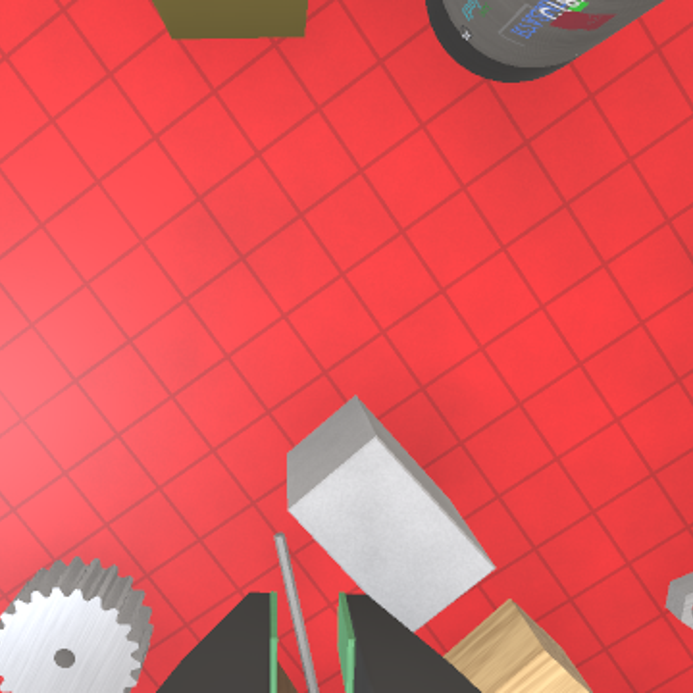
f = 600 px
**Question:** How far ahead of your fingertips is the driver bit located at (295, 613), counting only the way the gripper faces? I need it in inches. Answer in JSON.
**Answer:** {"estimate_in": 1.6}

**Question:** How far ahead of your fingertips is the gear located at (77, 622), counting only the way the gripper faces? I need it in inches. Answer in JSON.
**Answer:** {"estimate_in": 1.0}

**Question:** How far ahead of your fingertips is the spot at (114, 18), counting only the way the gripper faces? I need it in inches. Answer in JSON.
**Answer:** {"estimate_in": 1.6}

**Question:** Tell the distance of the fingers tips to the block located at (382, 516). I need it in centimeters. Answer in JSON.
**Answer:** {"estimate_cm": 3.5}

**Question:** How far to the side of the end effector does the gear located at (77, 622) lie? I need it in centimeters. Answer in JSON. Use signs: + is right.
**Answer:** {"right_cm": -7.0}

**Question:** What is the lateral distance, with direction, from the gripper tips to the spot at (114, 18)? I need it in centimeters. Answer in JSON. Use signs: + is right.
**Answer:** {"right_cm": -5.7}

